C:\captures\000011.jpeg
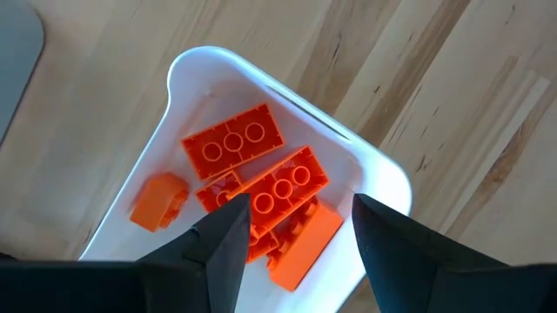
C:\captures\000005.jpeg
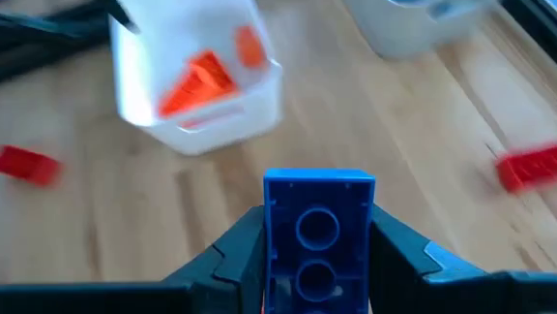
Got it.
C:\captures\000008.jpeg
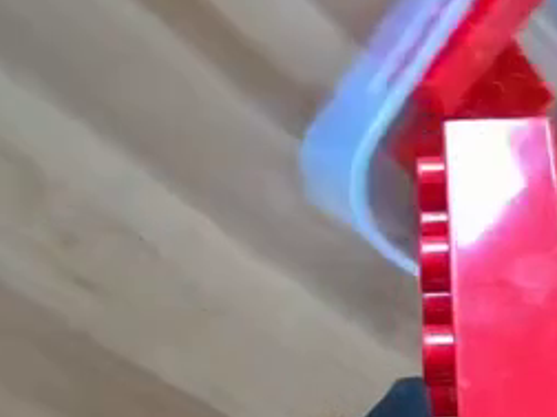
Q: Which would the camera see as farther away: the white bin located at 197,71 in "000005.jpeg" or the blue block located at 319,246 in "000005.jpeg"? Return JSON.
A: {"result": "white bin"}
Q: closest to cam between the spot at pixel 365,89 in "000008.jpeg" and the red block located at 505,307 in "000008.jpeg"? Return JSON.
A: {"result": "red block located at 505,307 in \"000008.jpeg\""}
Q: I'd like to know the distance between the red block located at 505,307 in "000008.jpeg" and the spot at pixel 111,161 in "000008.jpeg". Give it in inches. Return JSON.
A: {"result_in": 7.6}
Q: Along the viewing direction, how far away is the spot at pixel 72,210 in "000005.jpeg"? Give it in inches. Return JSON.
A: {"result_in": 12.8}
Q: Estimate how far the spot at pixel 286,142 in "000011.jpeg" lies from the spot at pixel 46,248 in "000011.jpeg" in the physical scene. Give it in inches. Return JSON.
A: {"result_in": 8.5}
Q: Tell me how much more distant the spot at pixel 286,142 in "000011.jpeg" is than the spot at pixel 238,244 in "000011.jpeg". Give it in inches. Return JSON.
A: {"result_in": 5.3}
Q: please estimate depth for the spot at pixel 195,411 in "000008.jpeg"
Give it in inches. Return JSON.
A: {"result_in": 11.3}
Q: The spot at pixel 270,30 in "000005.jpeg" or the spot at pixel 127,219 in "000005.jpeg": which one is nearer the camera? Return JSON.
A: {"result": "spot at pixel 127,219 in \"000005.jpeg\""}
